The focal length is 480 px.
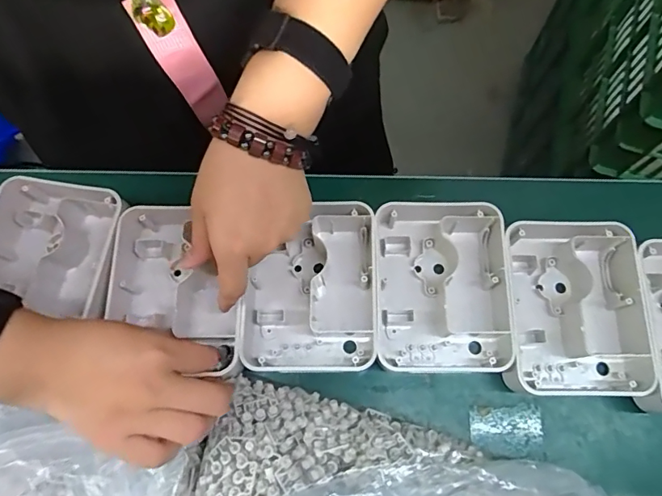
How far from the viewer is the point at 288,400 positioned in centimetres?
34.4

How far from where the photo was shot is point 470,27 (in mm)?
1288

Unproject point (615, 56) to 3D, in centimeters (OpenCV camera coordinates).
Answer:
(40.0, -27.0, 65.6)

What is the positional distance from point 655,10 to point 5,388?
73.2 cm

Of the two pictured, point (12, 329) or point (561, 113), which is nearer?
point (12, 329)

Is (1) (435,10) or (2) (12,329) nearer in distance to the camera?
(2) (12,329)

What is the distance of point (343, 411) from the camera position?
345 millimetres

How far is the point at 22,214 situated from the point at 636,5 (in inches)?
30.14

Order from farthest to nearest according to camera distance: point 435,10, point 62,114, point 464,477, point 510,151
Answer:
point 435,10 > point 510,151 > point 62,114 > point 464,477

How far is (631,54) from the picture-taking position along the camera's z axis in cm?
60.2

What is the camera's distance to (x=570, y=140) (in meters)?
0.75

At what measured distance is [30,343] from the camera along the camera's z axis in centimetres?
27.6

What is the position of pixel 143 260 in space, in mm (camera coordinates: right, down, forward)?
(-153, 10, 397)

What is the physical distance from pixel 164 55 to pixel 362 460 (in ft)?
1.03

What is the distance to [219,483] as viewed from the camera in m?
0.31

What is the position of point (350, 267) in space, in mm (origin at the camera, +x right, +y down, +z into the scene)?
(16, 16, 392)

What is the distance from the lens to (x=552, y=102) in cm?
88.6

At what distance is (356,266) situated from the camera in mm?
391

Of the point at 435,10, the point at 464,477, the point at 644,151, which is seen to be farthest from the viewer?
the point at 435,10

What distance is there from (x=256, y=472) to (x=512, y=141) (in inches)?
39.16

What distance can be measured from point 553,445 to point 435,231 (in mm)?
186

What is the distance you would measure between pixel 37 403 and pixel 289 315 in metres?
0.17

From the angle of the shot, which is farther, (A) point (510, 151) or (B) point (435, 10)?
(B) point (435, 10)
